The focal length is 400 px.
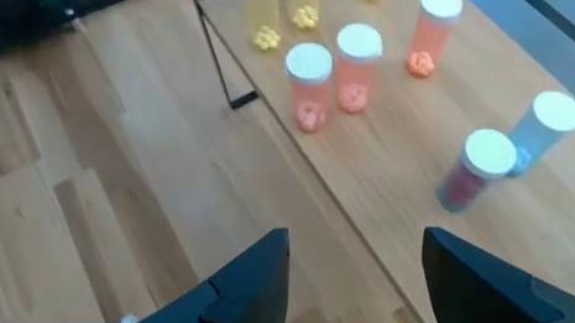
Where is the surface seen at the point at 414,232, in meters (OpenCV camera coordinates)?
(0.080, 0.044, 0.242)

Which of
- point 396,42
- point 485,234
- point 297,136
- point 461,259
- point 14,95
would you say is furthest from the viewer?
point 14,95

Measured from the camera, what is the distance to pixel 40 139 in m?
0.47

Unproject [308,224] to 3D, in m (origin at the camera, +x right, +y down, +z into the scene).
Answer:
(0.022, 0.064, 0.402)

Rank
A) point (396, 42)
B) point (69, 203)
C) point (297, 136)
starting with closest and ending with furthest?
point (297, 136) → point (396, 42) → point (69, 203)

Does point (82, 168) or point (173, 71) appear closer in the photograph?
point (82, 168)

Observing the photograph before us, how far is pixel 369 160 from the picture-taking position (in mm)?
267

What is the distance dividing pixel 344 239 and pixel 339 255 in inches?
0.67

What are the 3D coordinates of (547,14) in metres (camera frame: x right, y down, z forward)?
(1.128, -0.641, 1.650)

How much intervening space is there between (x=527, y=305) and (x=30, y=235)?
0.46 m

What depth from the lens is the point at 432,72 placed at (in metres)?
0.30

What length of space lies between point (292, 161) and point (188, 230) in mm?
128

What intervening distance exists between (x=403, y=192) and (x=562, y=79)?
1.63 meters

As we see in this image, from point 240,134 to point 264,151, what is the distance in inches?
1.39

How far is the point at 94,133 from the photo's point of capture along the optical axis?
467 mm

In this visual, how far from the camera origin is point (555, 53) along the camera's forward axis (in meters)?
1.55

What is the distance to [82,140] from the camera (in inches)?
18.20

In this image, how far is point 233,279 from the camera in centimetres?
7.5

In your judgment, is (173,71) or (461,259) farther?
(173,71)

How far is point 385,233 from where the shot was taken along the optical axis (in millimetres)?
243

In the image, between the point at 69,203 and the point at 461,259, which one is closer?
the point at 461,259

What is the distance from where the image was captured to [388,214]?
0.25 metres

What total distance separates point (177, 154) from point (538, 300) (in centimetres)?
41.9
